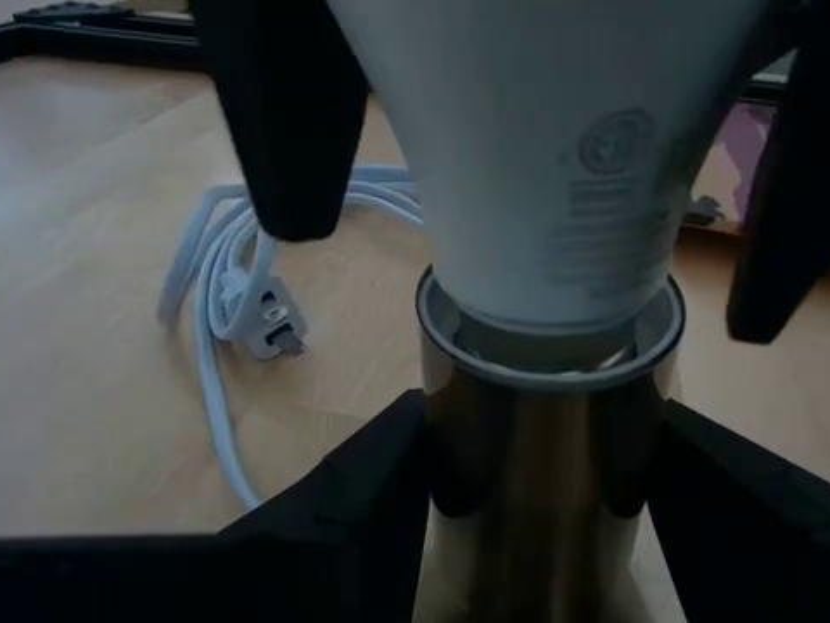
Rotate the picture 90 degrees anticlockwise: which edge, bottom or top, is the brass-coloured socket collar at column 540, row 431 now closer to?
top
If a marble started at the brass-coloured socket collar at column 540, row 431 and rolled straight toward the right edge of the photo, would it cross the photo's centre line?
no
